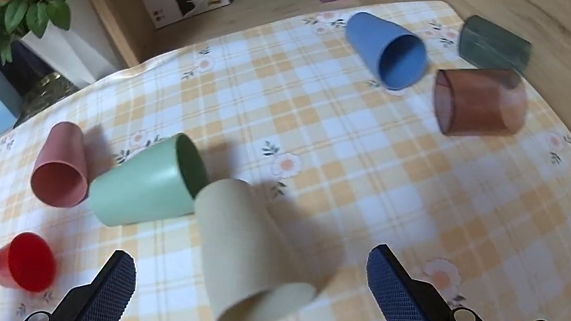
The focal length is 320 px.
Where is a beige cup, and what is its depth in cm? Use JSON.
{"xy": [252, 270], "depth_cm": 18.4}
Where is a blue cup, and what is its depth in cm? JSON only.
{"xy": [394, 53], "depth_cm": 34.5}
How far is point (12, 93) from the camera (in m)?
0.582
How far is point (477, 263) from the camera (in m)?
0.205
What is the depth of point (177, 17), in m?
0.622
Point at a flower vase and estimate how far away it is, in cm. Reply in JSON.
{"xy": [80, 53], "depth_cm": 44.1}
